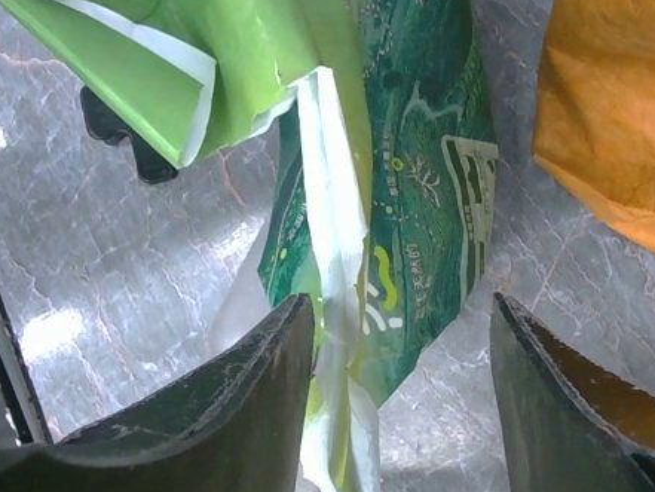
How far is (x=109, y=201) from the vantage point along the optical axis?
431 millimetres

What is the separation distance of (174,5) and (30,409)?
1.220ft

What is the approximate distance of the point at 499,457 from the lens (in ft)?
1.16

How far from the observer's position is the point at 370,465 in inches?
6.62

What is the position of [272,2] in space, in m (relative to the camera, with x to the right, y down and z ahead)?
(-0.012, -0.056, 0.149)

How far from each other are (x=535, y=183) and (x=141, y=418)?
30.2 cm

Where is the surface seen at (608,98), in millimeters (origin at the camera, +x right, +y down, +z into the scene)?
(127, -67, 275)

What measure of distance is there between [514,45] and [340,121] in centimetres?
24.5

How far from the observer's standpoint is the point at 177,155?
0.505ft

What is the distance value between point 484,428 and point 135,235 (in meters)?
0.25

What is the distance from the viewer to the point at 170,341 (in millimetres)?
417

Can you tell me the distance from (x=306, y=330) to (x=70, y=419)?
0.35 m

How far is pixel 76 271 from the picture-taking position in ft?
1.44

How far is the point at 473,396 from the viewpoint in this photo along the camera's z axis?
35.7cm

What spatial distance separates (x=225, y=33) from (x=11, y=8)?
0.04 m

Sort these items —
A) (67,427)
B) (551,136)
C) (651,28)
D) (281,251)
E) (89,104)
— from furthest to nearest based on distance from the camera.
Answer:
(67,427), (89,104), (551,136), (281,251), (651,28)

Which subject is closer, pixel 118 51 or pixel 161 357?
pixel 118 51

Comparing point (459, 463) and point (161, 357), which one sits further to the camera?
point (161, 357)

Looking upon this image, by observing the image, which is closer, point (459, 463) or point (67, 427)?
point (459, 463)

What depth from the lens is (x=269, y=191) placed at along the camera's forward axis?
15.59 inches

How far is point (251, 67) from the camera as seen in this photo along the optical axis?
0.15 metres

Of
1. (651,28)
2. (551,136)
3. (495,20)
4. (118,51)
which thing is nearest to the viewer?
(118,51)

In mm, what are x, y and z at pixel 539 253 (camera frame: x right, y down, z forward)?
(119, 4, 345)
